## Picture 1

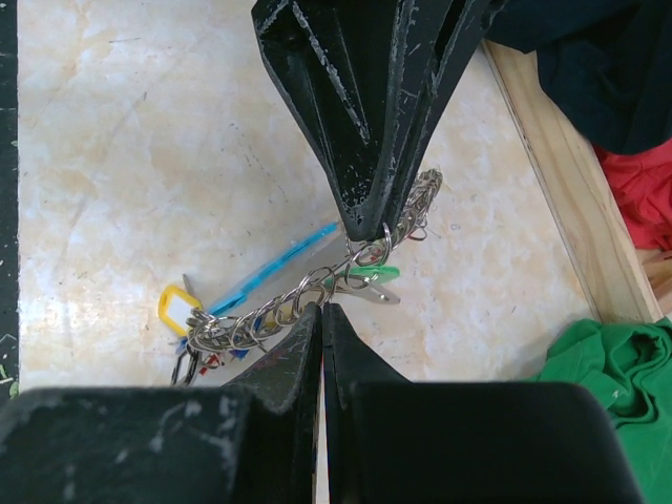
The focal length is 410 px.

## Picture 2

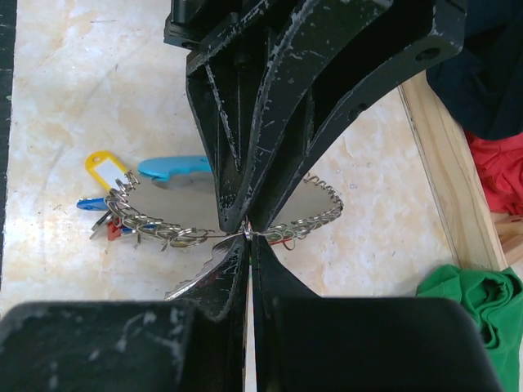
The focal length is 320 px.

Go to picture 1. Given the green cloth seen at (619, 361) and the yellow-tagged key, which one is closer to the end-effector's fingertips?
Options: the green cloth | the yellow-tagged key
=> the yellow-tagged key
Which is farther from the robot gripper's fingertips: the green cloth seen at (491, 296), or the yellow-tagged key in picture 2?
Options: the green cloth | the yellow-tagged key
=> the green cloth
